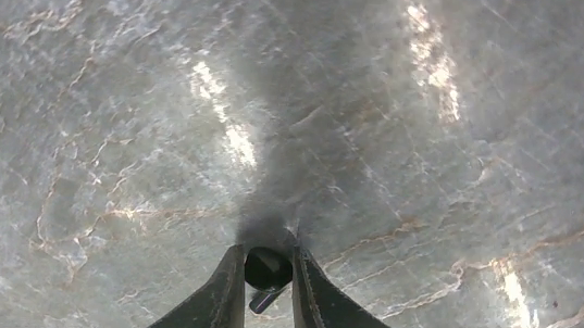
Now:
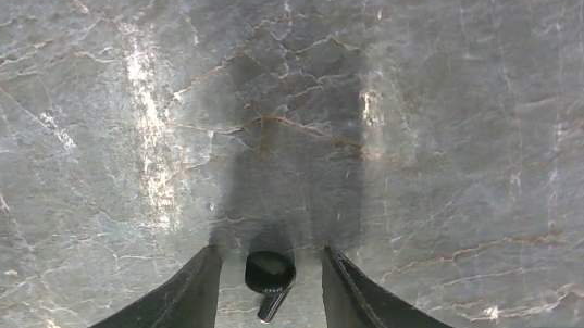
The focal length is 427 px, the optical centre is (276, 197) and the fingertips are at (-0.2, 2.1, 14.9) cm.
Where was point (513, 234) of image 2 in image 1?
[367, 234]
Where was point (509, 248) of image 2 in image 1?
[372, 247]
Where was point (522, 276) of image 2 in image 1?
[404, 267]
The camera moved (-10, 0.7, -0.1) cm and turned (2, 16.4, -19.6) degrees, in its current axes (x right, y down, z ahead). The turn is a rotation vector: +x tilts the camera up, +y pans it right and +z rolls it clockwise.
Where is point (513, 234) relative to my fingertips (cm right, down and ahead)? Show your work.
In image 1: (367, 234)
Lens distortion: small
Corrected for the turn = (367, 234) rotated by (-2, -16.4, 19.6) degrees = (226, 256)
Disparity in x = 226 − 513 = -287 px
Pixels from centre = 226 − 276 = -50 px
Depth = (focal length × move right − pixels from centre × move ahead) ÷ disparity = (427 × (-10) − (-50) × (-0.1)) ÷ (-287) = (-4270 − 5) ÷ (-287) = -4275 ÷ (-287) = 14.9 cm
Right of the camera = (x − centre x) × depth ÷ focal length = (513 − 276) × 14.9 ÷ 427 = 8.3 cm
Down from the camera = (y − centre y) × depth ÷ focal length = (234 − 197) × 14.9 ÷ 427 = 1.3 cm
Offset = (right, down, depth) − fingertips = (8.3, 1.3, 14.9) − (-0.2, 2.1, 14.9) = (8.5, -0.8, 0.0) cm
If I closed now, would that point be between the fingertips? no
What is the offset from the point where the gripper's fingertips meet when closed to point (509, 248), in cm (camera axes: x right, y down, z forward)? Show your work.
In image 1: (372, 247)
Lens distortion: small
Corrected for the turn = (372, 247) rotated by (-2, -16.4, 19.6) degrees = (226, 269)
Disparity in x = 226 − 509 = -283 px
Pixels from centre = 226 − 276 = -50 px
Depth = (focal length × move right − pixels from centre × move ahead) ÷ disparity = (427 × (-10) − (-50) × (-0.1)) ÷ (-283) = (-4270 − 5) ÷ (-283) = -4275 ÷ (-283) = 15.1 cm
Right of the camera = (x − centre x) × depth ÷ focal length = (509 − 276) × 15.1 ÷ 427 = 8.2 cm
Down from the camera = (y − centre y) × depth ÷ focal length = (248 − 197) × 15.1 ÷ 427 = 1.8 cm
Offset = (right, down, depth) − fingertips = (8.2, 1.8, 15.1) − (-0.2, 2.1, 14.9) = (8.4, -0.3, 0.2) cm
If I closed now, would that point be between the fingertips? no
